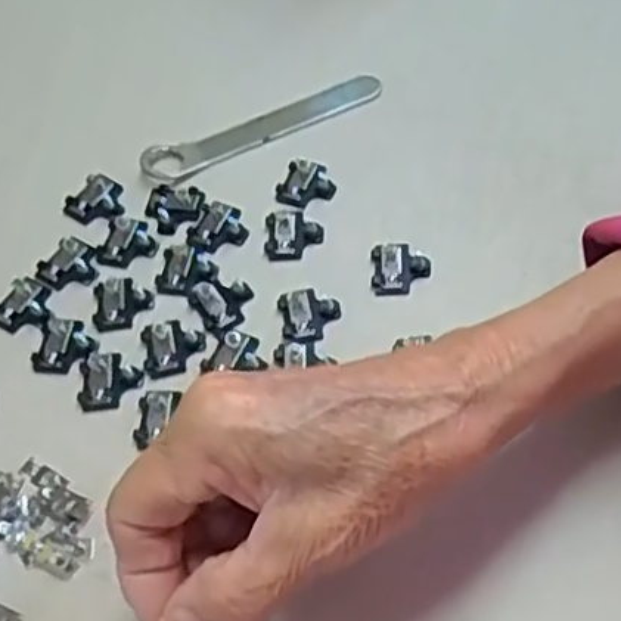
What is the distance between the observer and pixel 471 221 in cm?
36.3

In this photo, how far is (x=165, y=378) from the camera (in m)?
0.337

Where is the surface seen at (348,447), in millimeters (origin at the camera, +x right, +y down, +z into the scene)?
(10, 36, 215)

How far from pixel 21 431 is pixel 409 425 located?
0.180 m

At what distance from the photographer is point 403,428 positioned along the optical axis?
216 millimetres

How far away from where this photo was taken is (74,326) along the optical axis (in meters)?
0.355

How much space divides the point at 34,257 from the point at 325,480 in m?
0.216

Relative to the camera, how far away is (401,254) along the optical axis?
1.149 feet

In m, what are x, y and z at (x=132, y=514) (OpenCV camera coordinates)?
(-0.048, 0.056, 0.228)

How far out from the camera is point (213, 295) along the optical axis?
35.2cm

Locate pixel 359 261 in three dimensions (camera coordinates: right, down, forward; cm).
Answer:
(2.2, -2.0, 35.5)

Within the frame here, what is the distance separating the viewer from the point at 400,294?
344 millimetres

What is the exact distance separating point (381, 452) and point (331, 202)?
18.1 centimetres

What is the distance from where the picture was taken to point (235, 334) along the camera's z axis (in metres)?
0.339

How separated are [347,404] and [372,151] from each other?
0.203 metres

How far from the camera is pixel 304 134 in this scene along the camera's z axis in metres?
0.396

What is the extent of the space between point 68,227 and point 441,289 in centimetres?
16.8

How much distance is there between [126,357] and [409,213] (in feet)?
0.444
